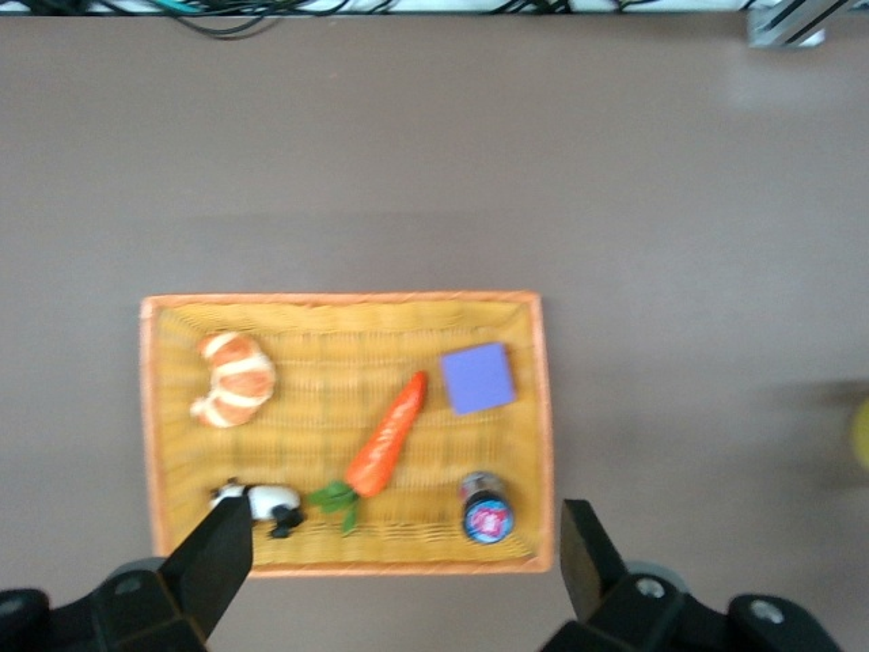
Question: The carrot closer than 1000 millimeters to the fingertips?
Answer: yes

Question: What's the sideways correction so the jaws line up with the croissant? Give it in millimeters. Reply in plain English.
Answer: Roughly 189 millimeters to the left for the croissant.

Question: How far forward until the jaws are level with the basket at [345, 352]? Give it in millimeters. Reply in plain English.
Answer: Approximately 420 millimeters.

Question: Compute the distance between the fingertips and the toy panda. Give it in millimeters. Reply in plain English.
Answer: 435 millimeters, roughly.

Question: What's the distance from my viewpoint to the croissant? Give it in millimeters. Reply in plain English.
Answer: It's roughly 532 millimeters from the lens.

Question: Based on this wrist cam shot, is the basket left of where the TCP is now?
Answer: yes

